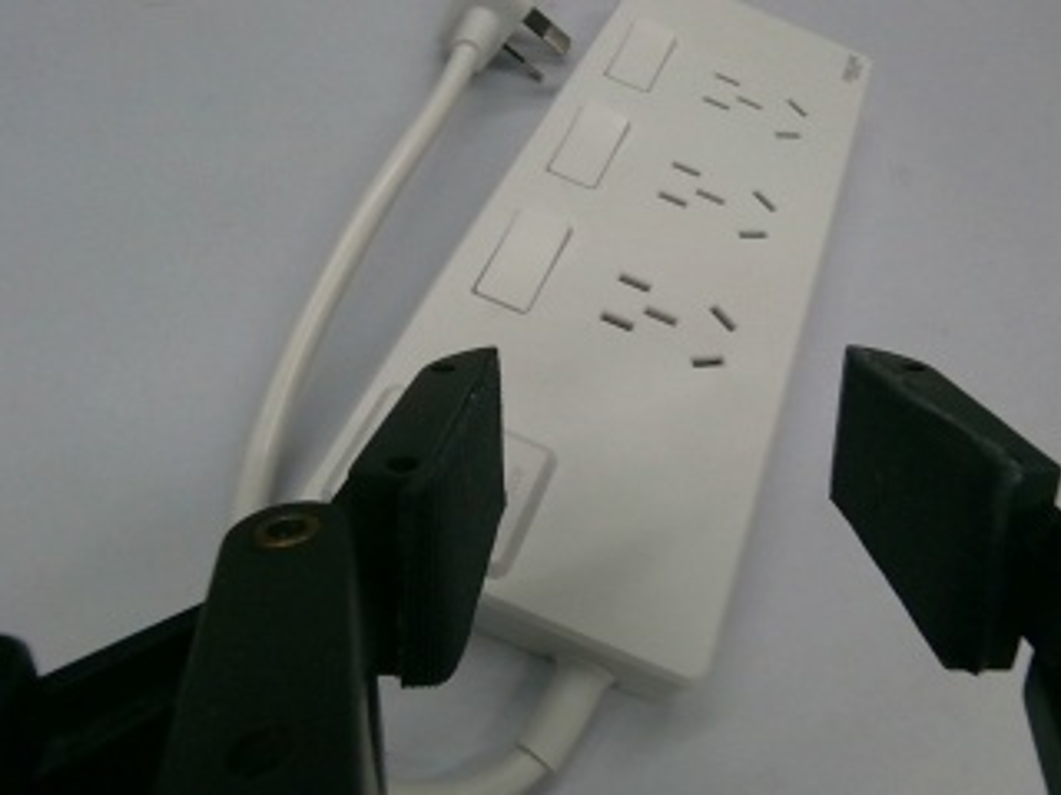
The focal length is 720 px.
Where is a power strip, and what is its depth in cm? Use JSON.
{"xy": [631, 273], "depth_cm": 17.7}
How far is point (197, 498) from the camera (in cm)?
15.5
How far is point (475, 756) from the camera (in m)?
0.143
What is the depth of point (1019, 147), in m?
0.275
